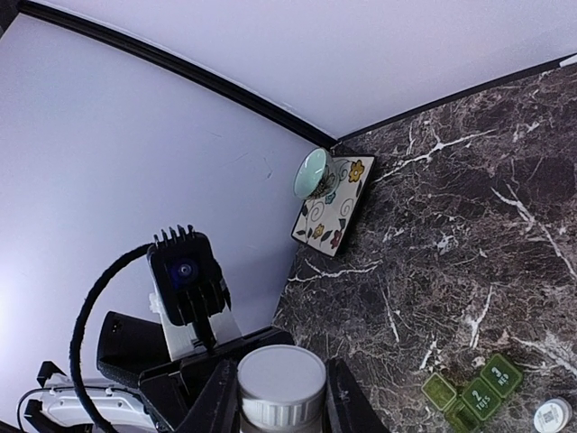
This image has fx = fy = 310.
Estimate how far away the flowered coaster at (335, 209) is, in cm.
64.5
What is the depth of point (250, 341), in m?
0.184
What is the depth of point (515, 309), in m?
0.243
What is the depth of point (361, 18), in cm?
39.0
